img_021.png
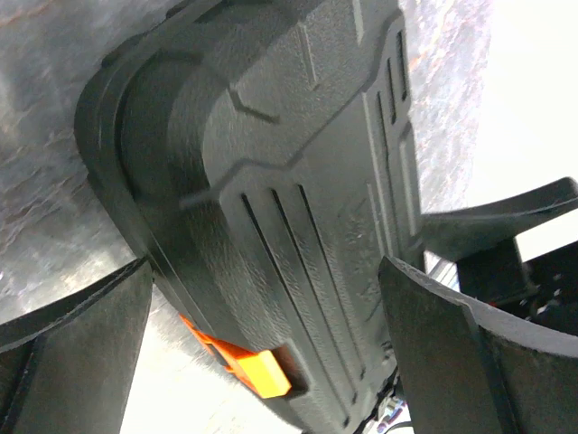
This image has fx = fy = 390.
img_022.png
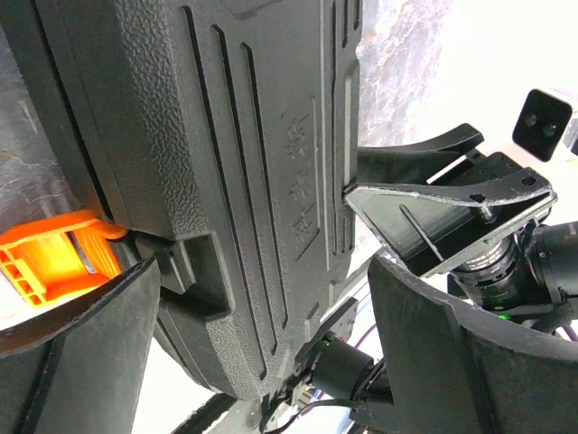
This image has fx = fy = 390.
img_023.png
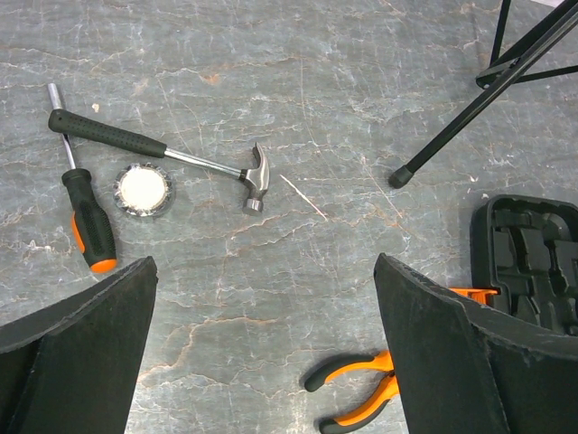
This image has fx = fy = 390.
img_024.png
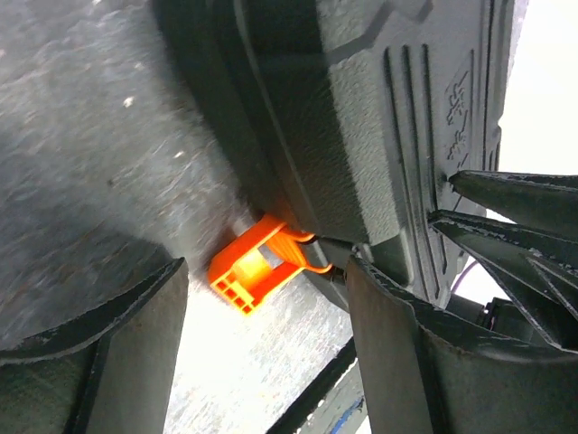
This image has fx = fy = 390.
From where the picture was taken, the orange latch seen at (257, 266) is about 17.7 centimetres away.
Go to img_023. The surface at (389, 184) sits 44.9 centimetres from the camera.
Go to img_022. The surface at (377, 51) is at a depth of 36.2 centimetres.
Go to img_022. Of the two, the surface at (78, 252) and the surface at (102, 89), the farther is the surface at (78, 252).
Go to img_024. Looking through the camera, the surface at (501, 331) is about 40.0 centimetres away.
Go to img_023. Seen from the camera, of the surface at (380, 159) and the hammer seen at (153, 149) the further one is the surface at (380, 159).
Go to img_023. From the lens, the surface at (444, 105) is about 50.8 centimetres away.
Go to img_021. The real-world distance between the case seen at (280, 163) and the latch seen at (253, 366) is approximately 7.7 centimetres.
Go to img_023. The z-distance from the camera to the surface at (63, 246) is 33.9 centimetres.
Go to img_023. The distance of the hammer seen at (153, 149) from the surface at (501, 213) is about 38.3 centimetres.
